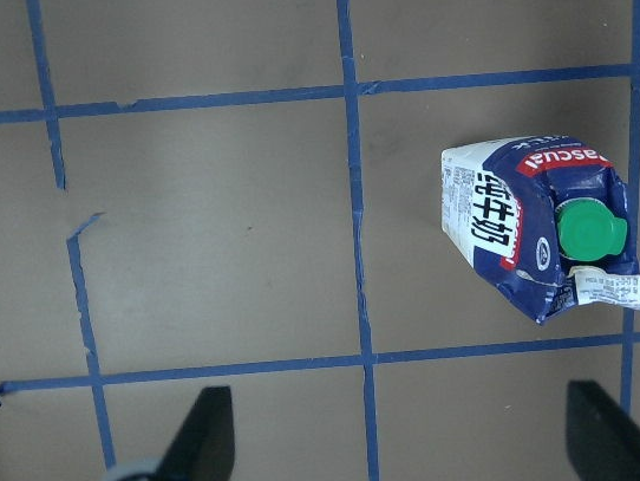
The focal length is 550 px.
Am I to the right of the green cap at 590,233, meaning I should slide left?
Nope.

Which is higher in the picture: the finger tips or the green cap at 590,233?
The green cap at 590,233.

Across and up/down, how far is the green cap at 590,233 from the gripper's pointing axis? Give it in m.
Right: 0.107 m, up: 0.026 m.

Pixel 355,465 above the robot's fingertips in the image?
Nope.

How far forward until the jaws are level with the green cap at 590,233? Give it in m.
0.123 m.

